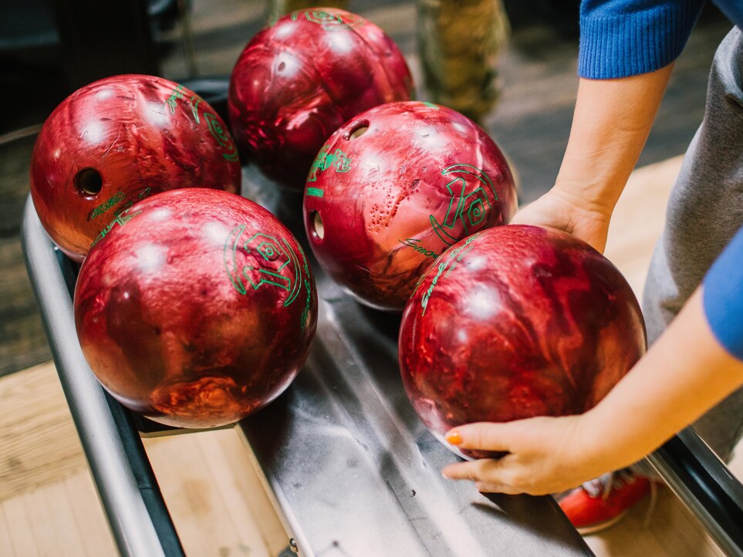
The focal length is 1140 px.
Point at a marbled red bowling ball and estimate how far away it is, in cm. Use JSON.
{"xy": [516, 329], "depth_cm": 99.2}
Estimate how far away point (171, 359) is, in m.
1.035
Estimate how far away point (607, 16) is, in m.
1.139
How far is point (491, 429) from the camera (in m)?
0.995
